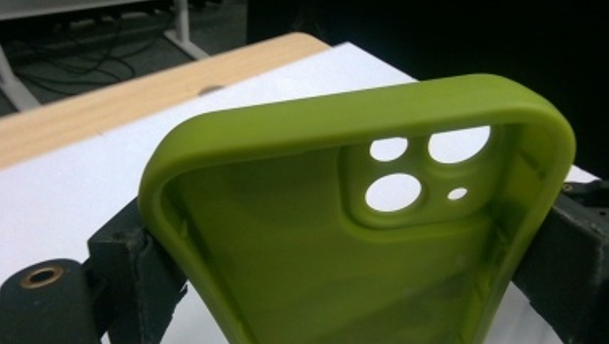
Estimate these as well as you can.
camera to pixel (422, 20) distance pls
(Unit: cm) 106.6 cm from the camera.
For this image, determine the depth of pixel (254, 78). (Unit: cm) I'd estimate 44.0 cm.
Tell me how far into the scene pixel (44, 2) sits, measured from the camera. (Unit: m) Looks like 1.339 m.
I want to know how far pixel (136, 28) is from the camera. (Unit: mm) About 1876 mm.
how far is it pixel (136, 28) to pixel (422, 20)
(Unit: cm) 153.2 cm or so.
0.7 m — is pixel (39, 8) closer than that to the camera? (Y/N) N
